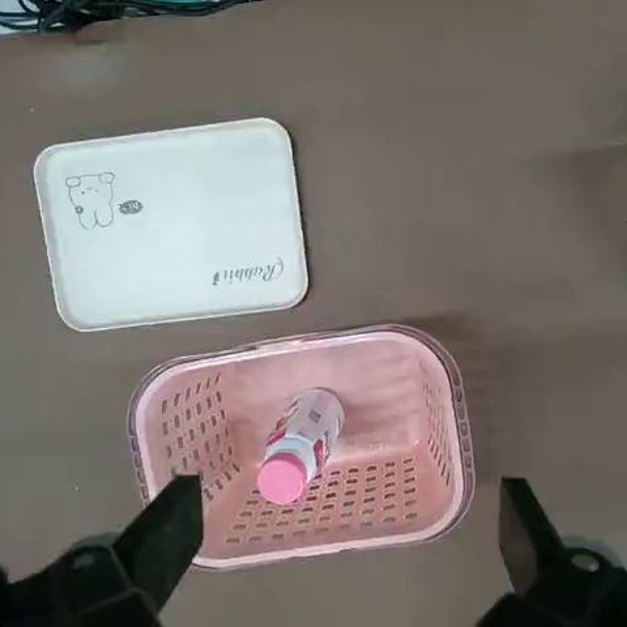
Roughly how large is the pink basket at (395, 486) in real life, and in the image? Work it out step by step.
Real span ≈ 29.8 cm
Edges: (136, 470), (467, 424)
Span in pixels = √((467 - 136)² + (470 - 424)²) = 334 px
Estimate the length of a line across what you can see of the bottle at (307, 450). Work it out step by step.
Real span ≈ 5.8 cm
Edges: (272, 433), (327, 460)
Span in pixels = √((327 - 272)² + (460 - 433)²) = 61 px
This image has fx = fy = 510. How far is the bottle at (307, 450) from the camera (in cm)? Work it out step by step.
Distance from the camera = focal length × real span / span in pixels = 510 × 5.8 / 61 = 48.5 cm
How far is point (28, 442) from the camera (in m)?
0.631
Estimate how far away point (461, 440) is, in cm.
44.1
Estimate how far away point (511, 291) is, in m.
0.599
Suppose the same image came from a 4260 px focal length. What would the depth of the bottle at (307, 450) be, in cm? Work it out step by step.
Distance from the camera = focal length × real span / span in pixels = 4260 × 5.8 / 61 = 405.0 cm
